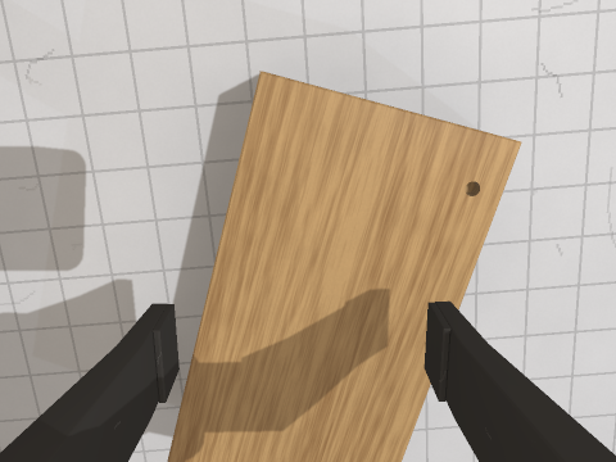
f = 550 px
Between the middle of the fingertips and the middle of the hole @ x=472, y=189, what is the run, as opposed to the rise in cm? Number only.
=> 5.9
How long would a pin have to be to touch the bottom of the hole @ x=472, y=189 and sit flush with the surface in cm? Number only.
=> 0.5
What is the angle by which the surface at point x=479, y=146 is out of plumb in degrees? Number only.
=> 90
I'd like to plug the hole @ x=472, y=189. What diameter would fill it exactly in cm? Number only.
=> 0.4
